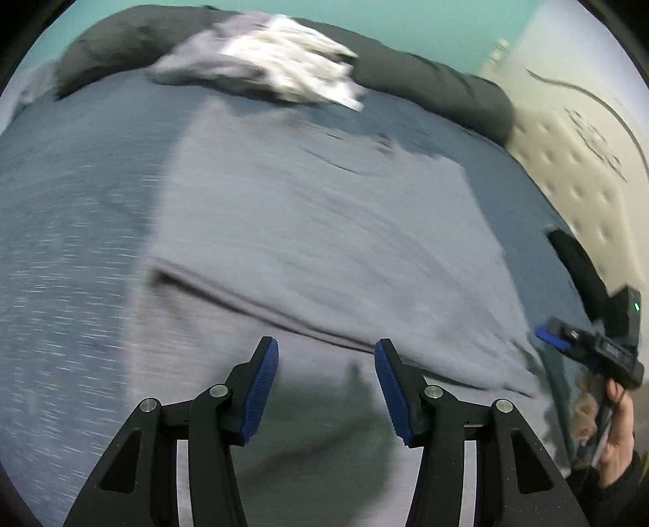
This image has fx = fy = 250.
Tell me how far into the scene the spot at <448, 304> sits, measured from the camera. The estimated depth of the spot at <448, 304> from the camera is 0.233 metres.
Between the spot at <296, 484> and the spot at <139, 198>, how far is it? Measured in 3D, the distance from the spot at <139, 198> to the spot at <296, 484> is 0.274 metres.
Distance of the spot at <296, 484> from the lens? The z-distance from the camera to the spot at <296, 484> is 0.117 metres.
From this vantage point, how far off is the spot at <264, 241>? Measured from the camera, the spot at <264, 241> is 0.204 metres away.
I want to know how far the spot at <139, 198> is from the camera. The estimated depth of the spot at <139, 198> from the camera is 0.187 metres.
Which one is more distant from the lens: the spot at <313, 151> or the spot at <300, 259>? Depth comparison of the spot at <313, 151> and the spot at <300, 259>: the farther is the spot at <313, 151>.
